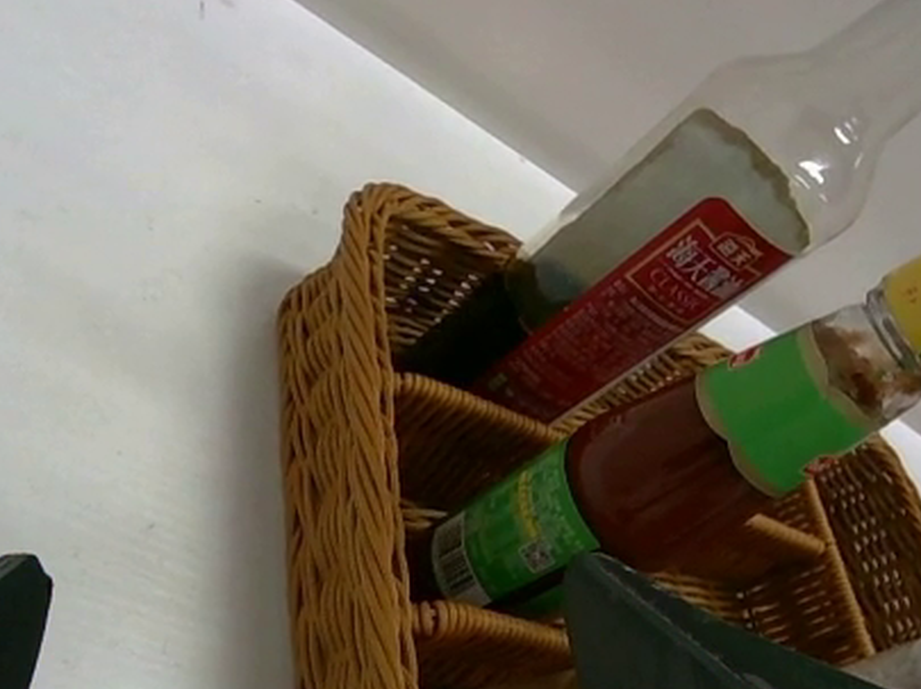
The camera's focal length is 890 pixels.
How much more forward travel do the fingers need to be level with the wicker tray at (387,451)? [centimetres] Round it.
roughly 10 cm

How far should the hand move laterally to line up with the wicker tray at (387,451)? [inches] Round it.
1 in right

